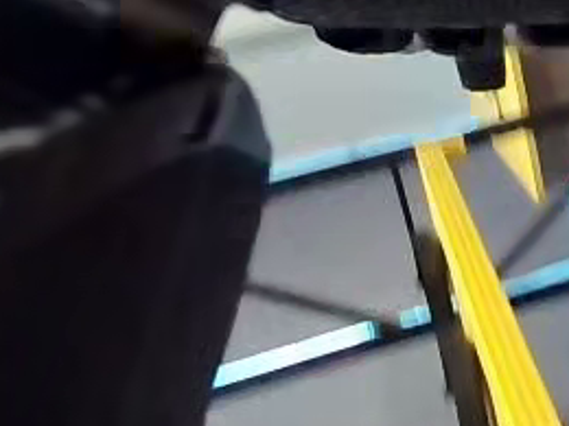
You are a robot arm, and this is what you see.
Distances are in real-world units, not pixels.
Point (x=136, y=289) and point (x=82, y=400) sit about 1 cm from each other.
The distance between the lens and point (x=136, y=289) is 6 cm.
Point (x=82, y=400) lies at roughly 6 cm from the camera.
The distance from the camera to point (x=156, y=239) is 6 cm.
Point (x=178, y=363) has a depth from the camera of 7 cm.
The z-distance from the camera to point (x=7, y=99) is 5 cm.
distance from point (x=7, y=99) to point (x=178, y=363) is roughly 3 cm
